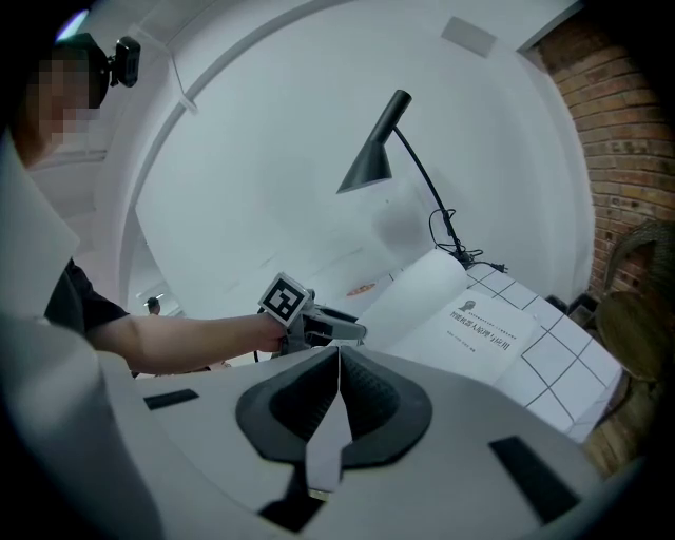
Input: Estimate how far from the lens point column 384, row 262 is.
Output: In camera coordinates, point column 384, row 262 has a depth of 622 mm.
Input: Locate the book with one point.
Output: column 481, row 327
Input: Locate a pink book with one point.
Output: I'd need a view that shows the pink book, and this one doesn't.
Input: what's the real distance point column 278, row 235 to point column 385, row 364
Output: Point column 278, row 235 and point column 385, row 364 are 665 mm apart.
